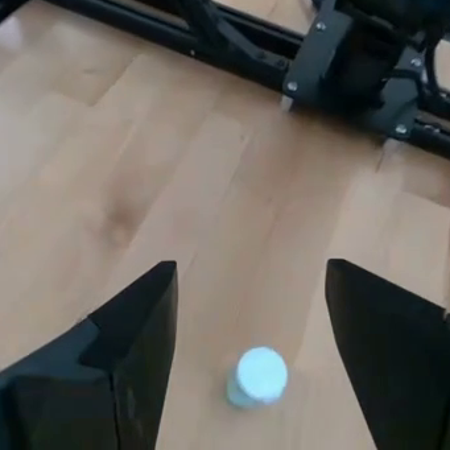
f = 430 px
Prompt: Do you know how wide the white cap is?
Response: 1 inch

